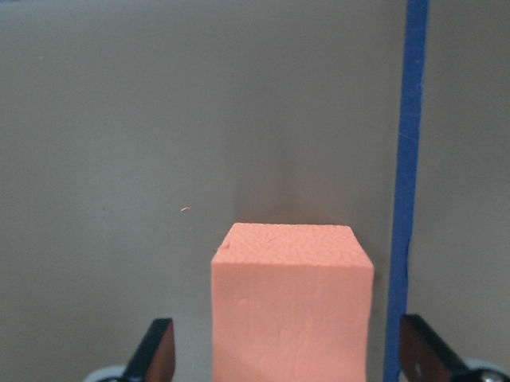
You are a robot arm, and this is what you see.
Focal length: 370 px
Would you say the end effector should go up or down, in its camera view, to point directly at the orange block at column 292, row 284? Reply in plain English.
Up, in the camera frame.
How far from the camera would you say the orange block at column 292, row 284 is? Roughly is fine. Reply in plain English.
Maybe 5 inches.
